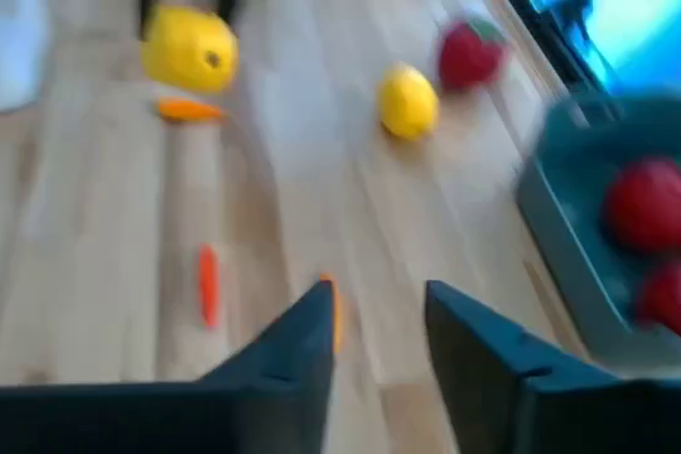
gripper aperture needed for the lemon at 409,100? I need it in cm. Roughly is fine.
5 centimeters
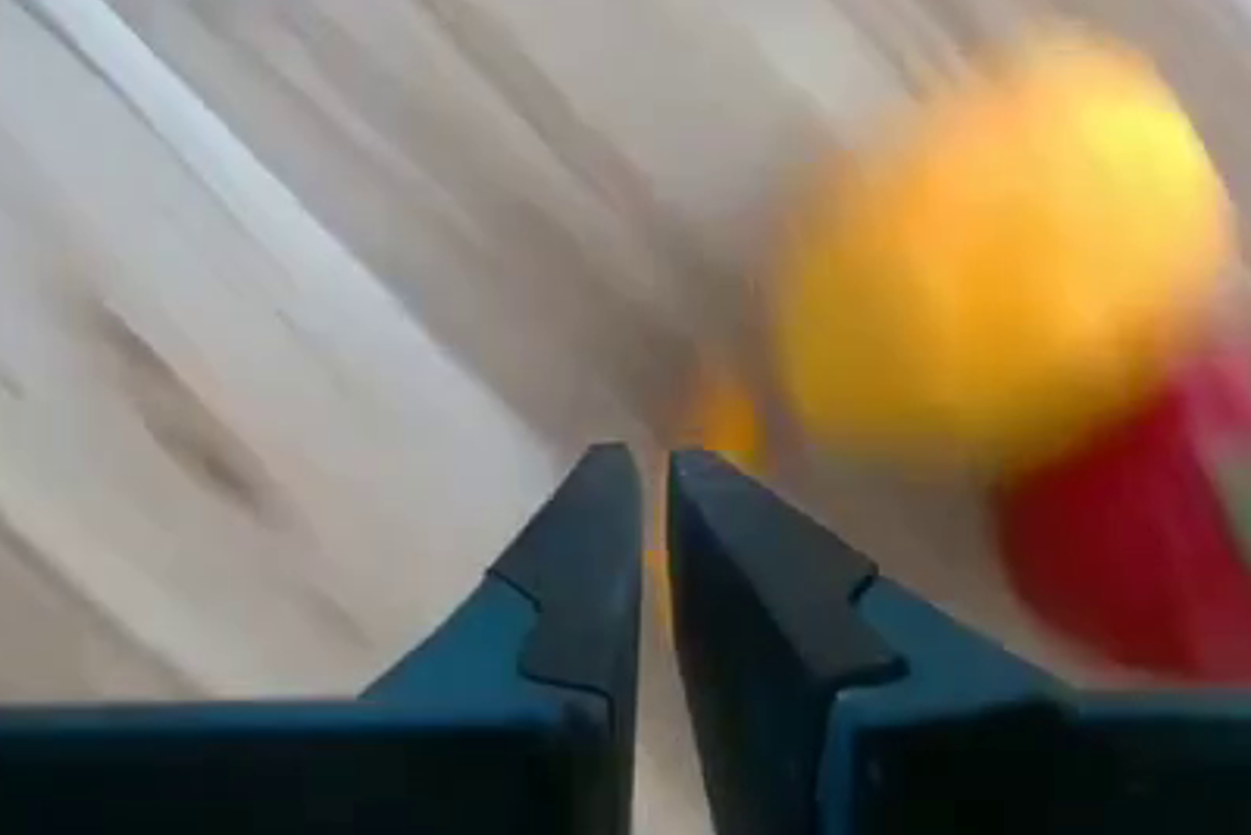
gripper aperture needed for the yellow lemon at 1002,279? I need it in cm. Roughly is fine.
5 centimeters
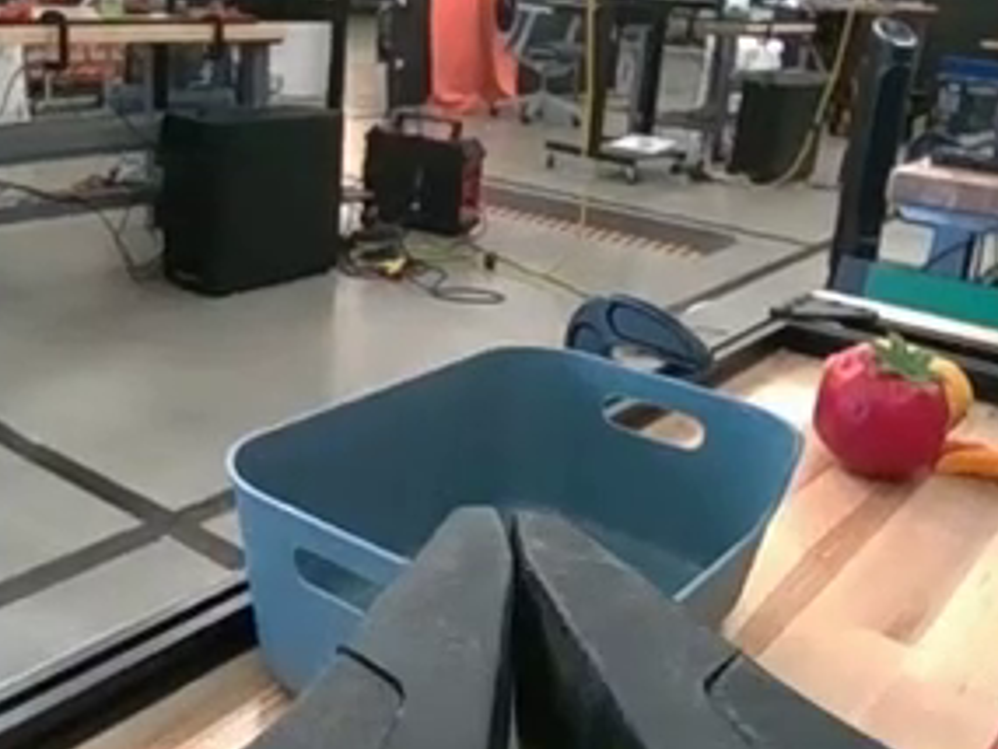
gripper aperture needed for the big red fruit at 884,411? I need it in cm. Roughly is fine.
7 centimeters
